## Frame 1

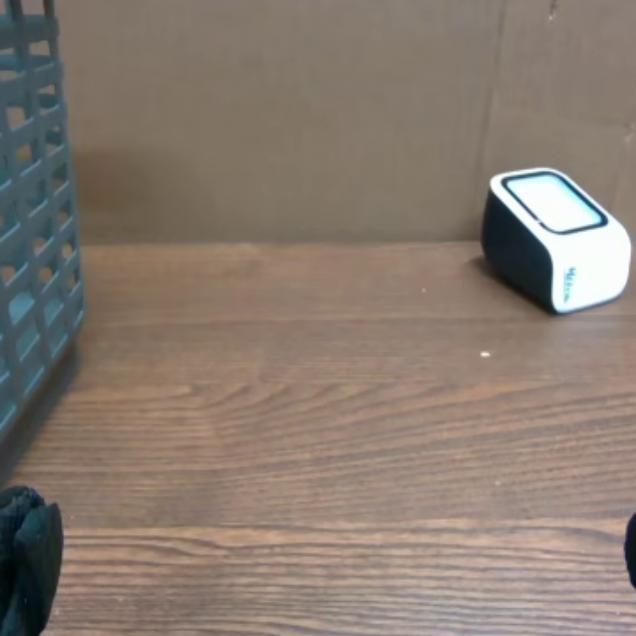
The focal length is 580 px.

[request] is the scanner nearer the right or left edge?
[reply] Right.
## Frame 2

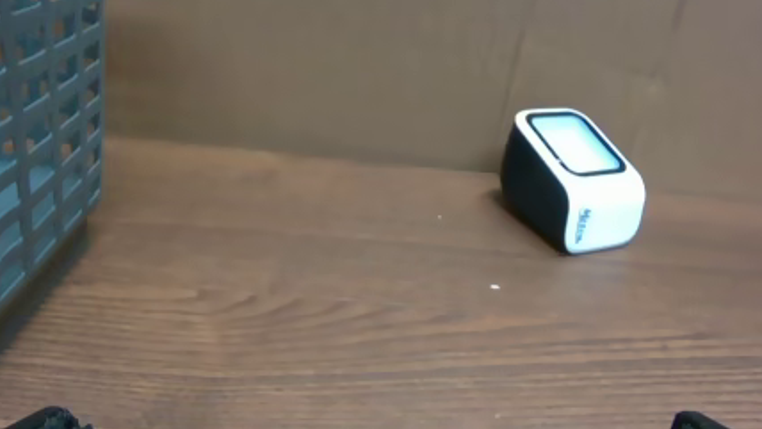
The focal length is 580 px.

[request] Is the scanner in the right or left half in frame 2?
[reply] Right.
